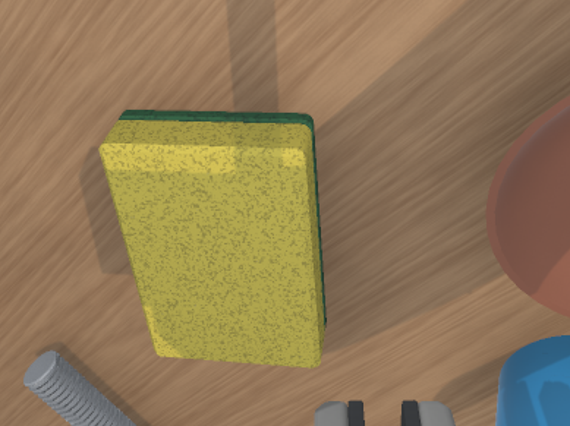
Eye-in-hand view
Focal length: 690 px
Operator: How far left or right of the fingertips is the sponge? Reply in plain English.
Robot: 4.3 centimetres left, roughly.
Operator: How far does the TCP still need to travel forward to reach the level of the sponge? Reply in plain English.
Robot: Close to 12.5 centimetres.
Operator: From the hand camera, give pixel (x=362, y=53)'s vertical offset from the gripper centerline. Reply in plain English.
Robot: About 1.1 centimetres up.
